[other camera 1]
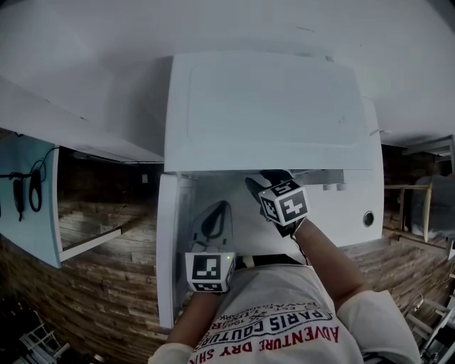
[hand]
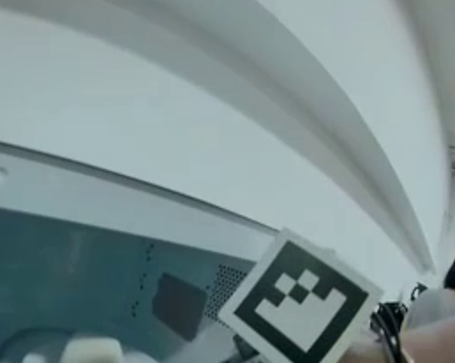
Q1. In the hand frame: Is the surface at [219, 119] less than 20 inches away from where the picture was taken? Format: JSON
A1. {"value": false}

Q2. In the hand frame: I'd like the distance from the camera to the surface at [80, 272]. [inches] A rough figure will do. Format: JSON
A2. {"value_in": 14}

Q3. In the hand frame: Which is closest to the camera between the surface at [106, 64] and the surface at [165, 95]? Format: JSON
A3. {"value": "surface at [106, 64]"}

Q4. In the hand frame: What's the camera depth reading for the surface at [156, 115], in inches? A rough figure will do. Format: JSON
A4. {"value_in": 22}

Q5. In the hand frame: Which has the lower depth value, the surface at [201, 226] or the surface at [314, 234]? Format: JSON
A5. {"value": "surface at [201, 226]"}

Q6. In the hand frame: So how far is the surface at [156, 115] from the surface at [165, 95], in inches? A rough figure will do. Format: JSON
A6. {"value_in": 2}

